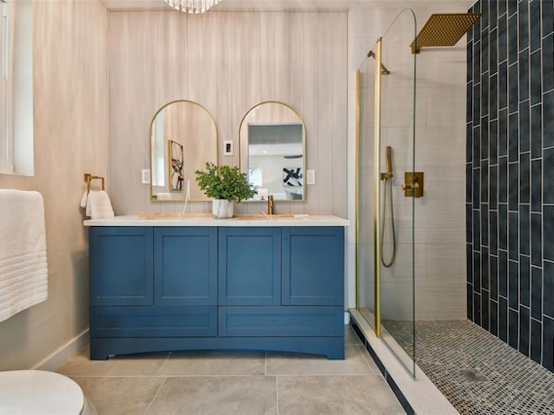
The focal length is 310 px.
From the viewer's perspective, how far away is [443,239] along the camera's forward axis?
7.86 ft

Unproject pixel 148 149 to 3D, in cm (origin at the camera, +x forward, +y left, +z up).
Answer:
(242, 102, 46)

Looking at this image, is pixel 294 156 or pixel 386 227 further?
pixel 294 156

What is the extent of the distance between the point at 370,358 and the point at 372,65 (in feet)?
6.21

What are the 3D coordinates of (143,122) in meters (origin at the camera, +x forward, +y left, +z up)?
(2.41, 1.05, 0.68)

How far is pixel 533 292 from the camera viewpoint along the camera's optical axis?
182 cm

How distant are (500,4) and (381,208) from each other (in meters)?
1.64

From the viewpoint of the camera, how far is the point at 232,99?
7.90 ft

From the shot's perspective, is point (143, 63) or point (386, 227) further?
point (143, 63)

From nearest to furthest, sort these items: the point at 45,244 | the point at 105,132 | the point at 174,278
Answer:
1. the point at 45,244
2. the point at 174,278
3. the point at 105,132

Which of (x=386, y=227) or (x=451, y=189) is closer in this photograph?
(x=386, y=227)

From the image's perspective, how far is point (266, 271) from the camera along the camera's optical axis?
188cm

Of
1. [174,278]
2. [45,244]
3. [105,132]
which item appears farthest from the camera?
[105,132]

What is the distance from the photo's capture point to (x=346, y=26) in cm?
242

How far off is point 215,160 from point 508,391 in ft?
7.47

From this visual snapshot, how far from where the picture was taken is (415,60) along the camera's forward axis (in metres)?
1.71

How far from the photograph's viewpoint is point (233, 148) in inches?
95.0

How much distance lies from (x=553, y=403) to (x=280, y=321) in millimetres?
1376

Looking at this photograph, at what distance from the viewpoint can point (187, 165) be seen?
240 centimetres

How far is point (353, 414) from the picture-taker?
143 centimetres

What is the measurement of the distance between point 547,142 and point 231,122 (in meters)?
2.03

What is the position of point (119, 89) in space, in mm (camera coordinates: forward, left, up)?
(2401, 1239, 932)

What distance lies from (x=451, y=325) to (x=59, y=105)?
3.06 meters
